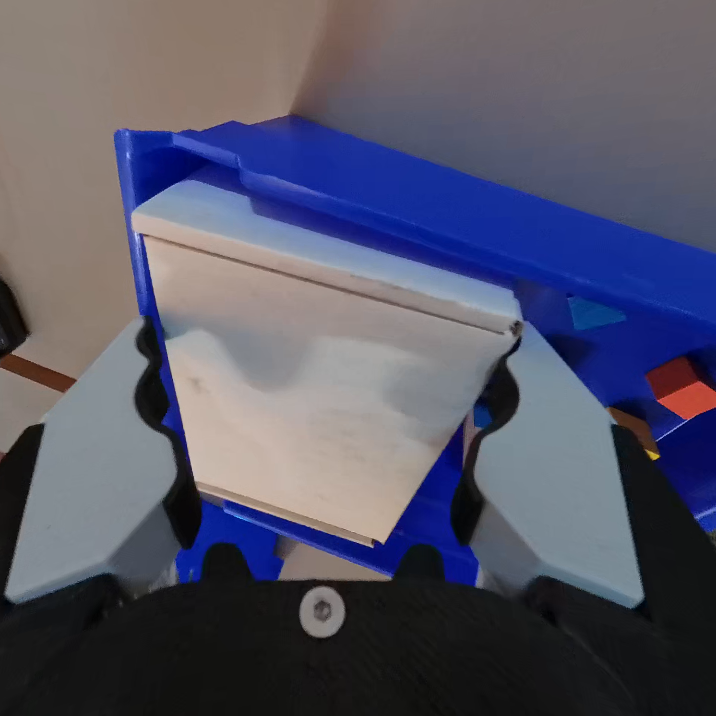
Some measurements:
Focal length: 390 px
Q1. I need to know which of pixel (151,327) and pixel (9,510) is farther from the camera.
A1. Pixel (151,327)

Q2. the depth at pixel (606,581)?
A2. Around 6.2 centimeters

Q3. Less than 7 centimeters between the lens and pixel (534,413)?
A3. Nope

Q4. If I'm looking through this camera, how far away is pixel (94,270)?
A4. Around 26.6 centimeters

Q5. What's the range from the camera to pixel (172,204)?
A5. Around 10.4 centimeters

